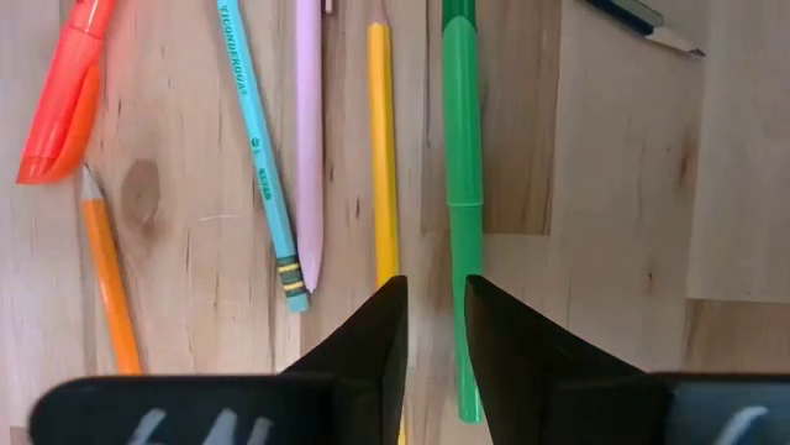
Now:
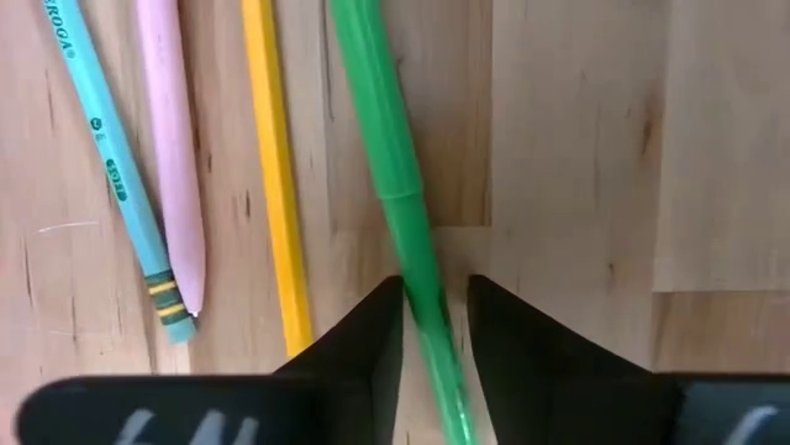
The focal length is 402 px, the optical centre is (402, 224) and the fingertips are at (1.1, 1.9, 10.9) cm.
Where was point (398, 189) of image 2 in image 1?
[464, 199]
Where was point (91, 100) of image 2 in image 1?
[253, 125]
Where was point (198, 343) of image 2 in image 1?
[308, 314]
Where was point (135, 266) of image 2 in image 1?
[267, 252]
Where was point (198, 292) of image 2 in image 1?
[314, 273]
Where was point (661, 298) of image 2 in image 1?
[693, 304]
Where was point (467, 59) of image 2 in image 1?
[537, 104]
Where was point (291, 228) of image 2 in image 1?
[392, 227]
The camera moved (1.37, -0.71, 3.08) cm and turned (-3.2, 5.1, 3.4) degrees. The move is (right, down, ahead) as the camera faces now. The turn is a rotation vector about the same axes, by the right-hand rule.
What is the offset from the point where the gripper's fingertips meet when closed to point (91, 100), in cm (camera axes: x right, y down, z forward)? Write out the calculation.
In image 1: (253, 125)
Lens distortion: small
Without the rotation = (253, 125) rotated by (3.2, -5.1, -3.4) degrees = (201, 107)
Disparity in x = 201 - 91 = 110 px
Pixels from centre = 201 - 402 = -201 px
Depth = (focal length × move right - pixels from centre × move ahead) / disparity = (402 × 1.37 - (-201) × 3.08) / 110 = (550.74 - (-619.08)) / 110 = 1169.82 / 110 = 10.6 cm
Right of the camera = (x - centre x) × depth / focal length = (91 - 402) × 10.6 / 402 = -8.2 cm
Down from the camera = (y - centre y) × depth / focal length = (100 - 224) × 10.6 / 402 = -3.3 cm
Offset = (right, down, depth) - fingertips = (-8.2, -3.3, 10.6) - (1.1, 1.9, 10.9) = (-9.3, -5.2, -0.3) cm
Would the fingertips close on that exact spot? no
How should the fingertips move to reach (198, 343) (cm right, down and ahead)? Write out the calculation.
In image 1: (308, 314)
Lens distortion: small
Without the rotation = (308, 314) rotated by (3.2, -5.1, -3.4) degrees = (276, 299)
Disparity in x = 276 - 198 = 78 px
Pixels from centre = 276 - 402 = -126 px
Depth = (focal length × move right - pixels from centre × move ahead) / disparity = (402 × 1.37 - (-126) × 3.08) / 78 = (550.74 - (-388.08)) / 78 = 938.82 / 78 = 12.0 cm
Right of the camera = (x - centre x) × depth / focal length = (198 - 402) × 12.0 / 402 = -6.1 cm
Down from the camera = (y - centre y) × depth / focal length = (343 - 224) × 12.0 / 402 = 3.6 cm
Offset = (right, down, depth) - fingertips = (-6.1, 3.6, 12.0) - (1.1, 1.9, 10.9) = (-7.2, 1.7, 1.1) cm
Would the fingertips close on that exact spot? no
